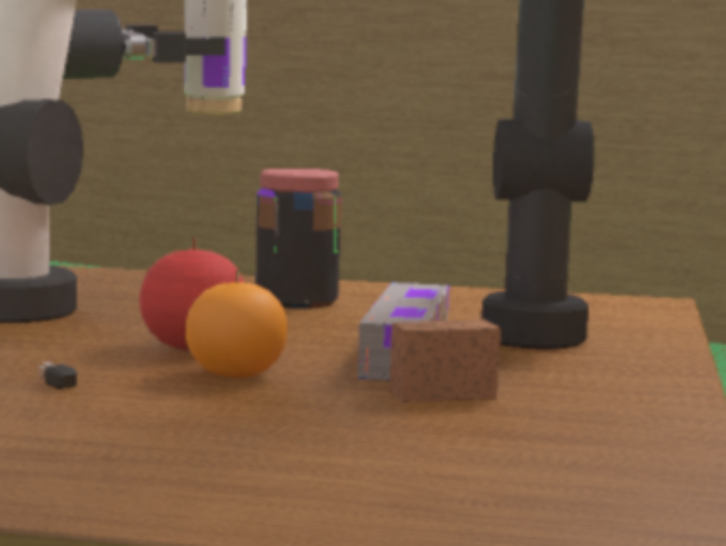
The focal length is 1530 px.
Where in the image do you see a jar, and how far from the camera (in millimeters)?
(298,236), 1357 millimeters

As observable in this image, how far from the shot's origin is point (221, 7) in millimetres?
1607

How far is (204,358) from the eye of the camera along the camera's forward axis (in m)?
1.069

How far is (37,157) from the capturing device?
1.251 m

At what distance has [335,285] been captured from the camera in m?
1.387

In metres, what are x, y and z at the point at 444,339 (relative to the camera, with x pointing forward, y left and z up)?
(1.036, -0.054, -0.045)

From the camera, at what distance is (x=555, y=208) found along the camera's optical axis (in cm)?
122.7

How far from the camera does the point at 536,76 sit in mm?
1207

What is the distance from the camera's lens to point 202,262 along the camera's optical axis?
3.787ft

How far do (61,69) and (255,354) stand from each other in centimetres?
38.1

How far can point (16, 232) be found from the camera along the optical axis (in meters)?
1.274

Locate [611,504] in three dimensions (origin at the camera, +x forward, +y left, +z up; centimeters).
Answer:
(82.4, -13.1, -12.2)

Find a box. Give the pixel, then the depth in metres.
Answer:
[444, 360], 1.038 metres
